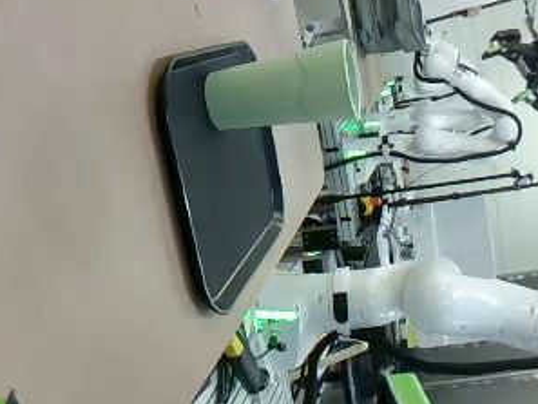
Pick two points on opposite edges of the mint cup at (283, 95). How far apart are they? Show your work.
Real span ≈ 6.6 cm
Endpoints: (278, 59), (287, 122)
Span in the image = √((287 − 278)² + (122 − 59)²) = 64 px
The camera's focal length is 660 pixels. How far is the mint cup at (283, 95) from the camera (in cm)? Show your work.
Distance from the camera = focal length × real span ÷ span in the image = 660 × 6.6 ÷ 64 = 68.1 cm
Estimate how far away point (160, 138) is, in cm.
59.4
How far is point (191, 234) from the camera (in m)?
0.602
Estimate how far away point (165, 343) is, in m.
0.546
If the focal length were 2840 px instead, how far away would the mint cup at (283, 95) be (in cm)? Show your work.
Distance from the camera = focal length × real span ÷ span in the image = 2840 × 6.6 ÷ 64 = 292.9 cm
